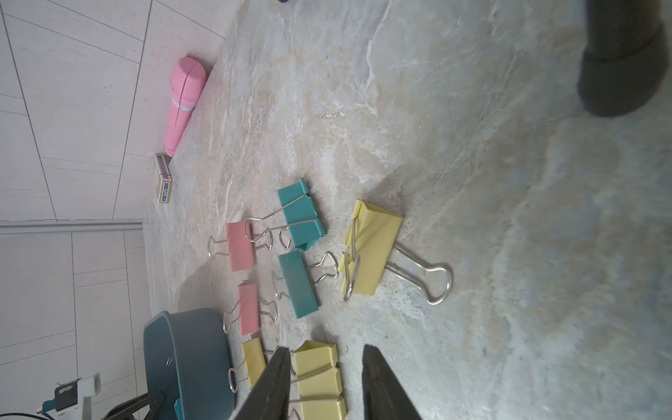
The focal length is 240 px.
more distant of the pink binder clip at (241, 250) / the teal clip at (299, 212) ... the pink binder clip
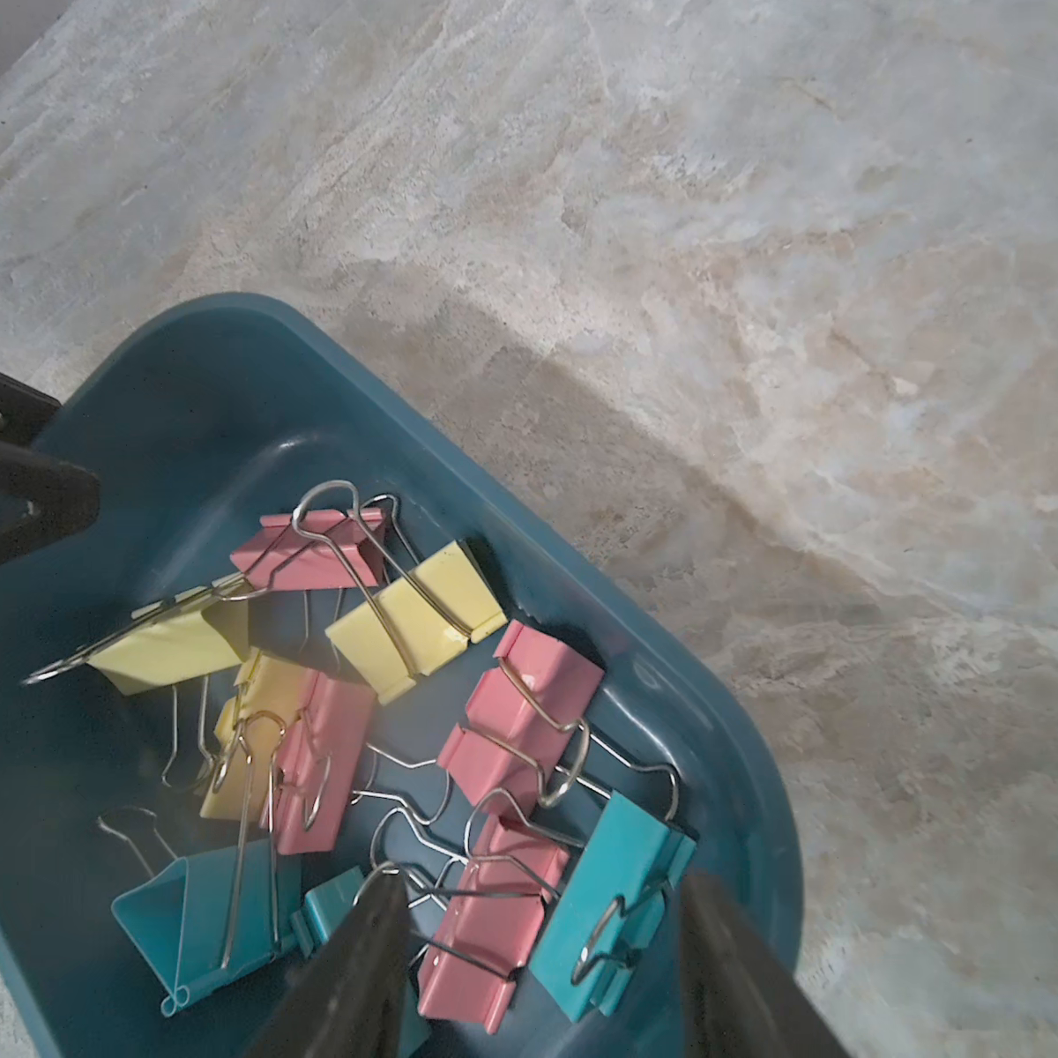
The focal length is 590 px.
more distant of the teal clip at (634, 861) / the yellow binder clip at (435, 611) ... the yellow binder clip
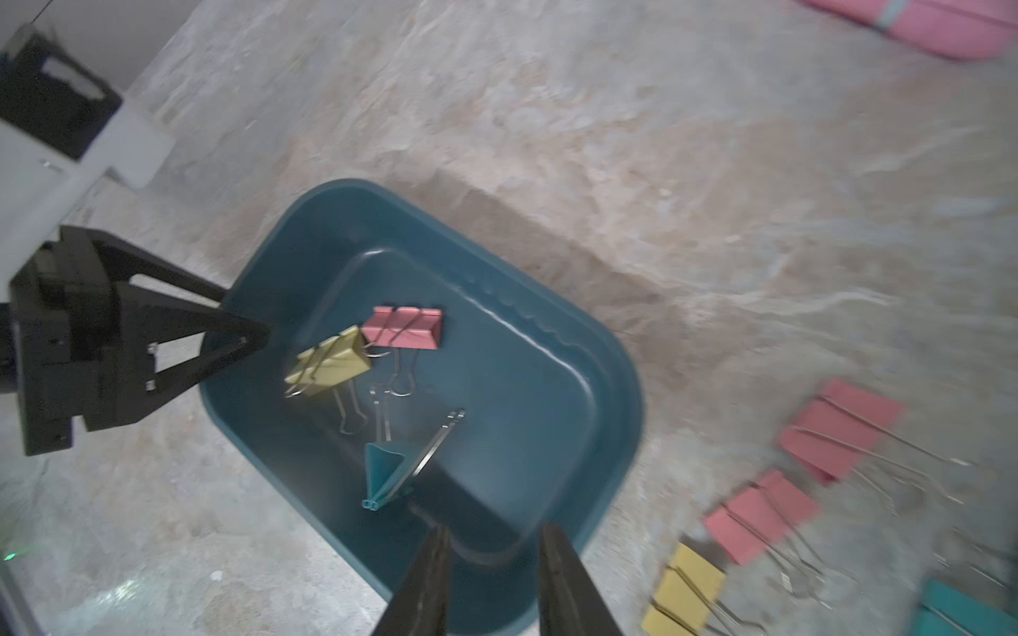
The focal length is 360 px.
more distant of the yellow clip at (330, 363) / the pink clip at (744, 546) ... the yellow clip
